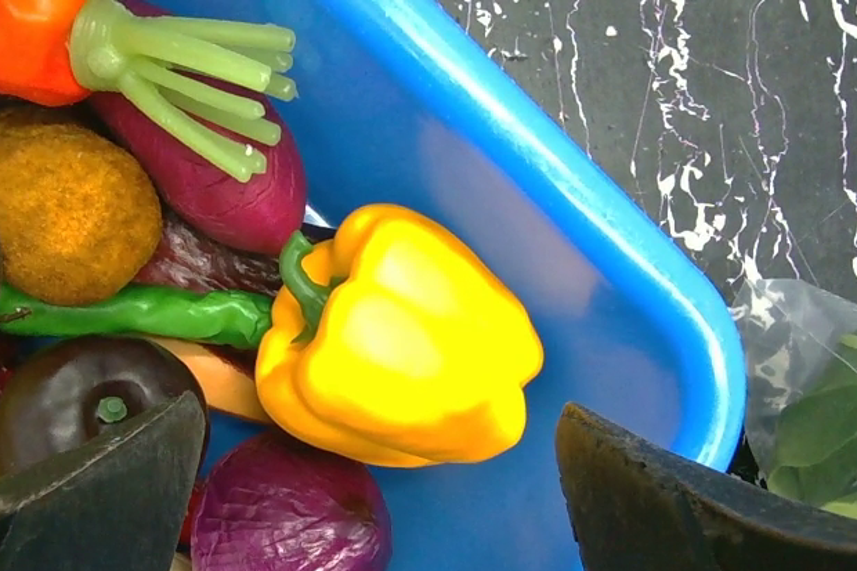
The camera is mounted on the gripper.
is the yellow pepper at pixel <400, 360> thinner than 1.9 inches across No.
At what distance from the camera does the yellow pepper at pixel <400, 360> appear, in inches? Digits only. 6.4
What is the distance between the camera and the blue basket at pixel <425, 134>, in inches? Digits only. 5.7
